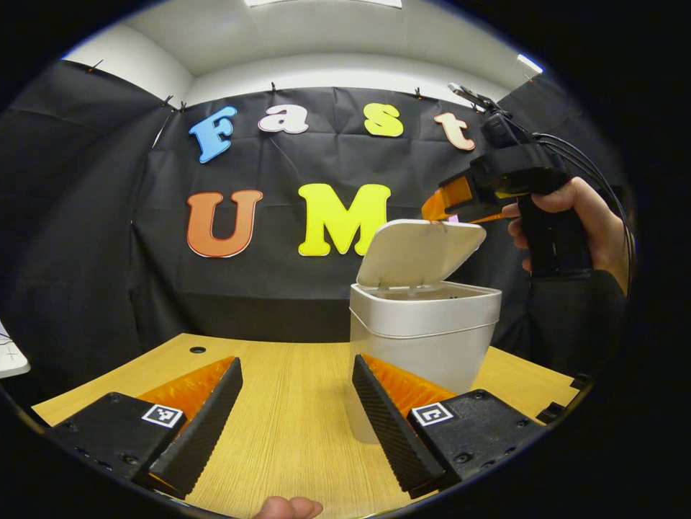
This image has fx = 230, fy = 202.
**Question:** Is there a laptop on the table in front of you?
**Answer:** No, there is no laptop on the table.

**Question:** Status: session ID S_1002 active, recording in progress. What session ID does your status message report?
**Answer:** The session ID is S_1002.

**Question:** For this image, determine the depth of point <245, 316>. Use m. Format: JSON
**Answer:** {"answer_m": 0.735}

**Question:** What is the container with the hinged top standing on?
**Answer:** The wooden table

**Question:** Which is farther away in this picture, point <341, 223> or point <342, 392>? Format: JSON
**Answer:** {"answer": "point <341, 223>"}

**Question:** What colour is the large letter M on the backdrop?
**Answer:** Yellow

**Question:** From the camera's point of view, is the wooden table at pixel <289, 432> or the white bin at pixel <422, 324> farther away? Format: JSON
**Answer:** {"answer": "wooden table"}

